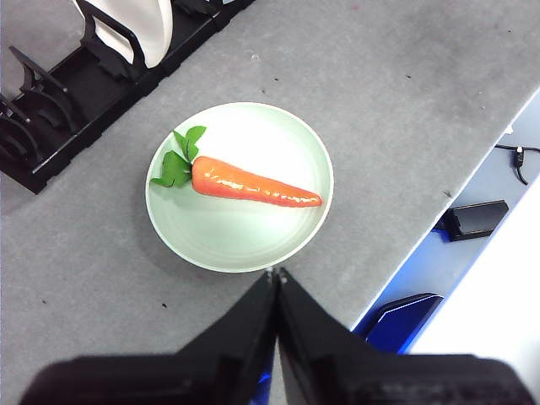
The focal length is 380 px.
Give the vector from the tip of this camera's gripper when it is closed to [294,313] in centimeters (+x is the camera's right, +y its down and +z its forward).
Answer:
(0.4, 0.1, -3.7)

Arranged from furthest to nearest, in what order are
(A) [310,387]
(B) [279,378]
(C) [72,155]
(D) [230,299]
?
(C) [72,155]
(D) [230,299]
(B) [279,378]
(A) [310,387]

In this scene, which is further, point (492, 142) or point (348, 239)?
point (492, 142)

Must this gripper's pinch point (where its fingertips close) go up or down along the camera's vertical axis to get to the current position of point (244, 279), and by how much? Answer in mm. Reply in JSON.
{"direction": "down", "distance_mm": 52}

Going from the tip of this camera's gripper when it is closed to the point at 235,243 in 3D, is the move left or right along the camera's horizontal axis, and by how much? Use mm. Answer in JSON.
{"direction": "left", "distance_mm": 43}

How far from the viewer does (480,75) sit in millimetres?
483

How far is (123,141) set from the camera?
0.465 metres

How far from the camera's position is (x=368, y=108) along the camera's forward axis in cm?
47.0

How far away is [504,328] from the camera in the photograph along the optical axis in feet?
1.295

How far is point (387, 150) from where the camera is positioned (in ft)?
1.465

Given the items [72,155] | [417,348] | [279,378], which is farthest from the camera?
[72,155]

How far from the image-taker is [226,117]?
452 millimetres

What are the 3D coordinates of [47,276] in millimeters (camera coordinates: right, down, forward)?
(-239, 77, 403)

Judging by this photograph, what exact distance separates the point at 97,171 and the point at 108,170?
0.042 ft

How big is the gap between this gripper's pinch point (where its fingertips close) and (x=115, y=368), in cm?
8.1

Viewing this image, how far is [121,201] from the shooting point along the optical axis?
43.4 centimetres

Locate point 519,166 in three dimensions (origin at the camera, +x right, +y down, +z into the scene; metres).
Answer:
(0.855, -0.129, 1.355)

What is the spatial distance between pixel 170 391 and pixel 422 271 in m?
1.300

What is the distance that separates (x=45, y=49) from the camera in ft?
1.740

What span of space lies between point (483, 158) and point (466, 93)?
0.091 meters

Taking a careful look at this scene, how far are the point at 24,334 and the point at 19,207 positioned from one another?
0.467 feet

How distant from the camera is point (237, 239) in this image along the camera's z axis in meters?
0.408

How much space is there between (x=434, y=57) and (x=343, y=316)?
35.1 centimetres

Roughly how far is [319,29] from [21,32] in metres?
0.422

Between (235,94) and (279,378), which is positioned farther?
(235,94)

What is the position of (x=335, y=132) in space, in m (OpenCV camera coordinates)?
(0.071, -0.085, 0.459)

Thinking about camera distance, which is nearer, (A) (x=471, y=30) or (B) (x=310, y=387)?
(B) (x=310, y=387)
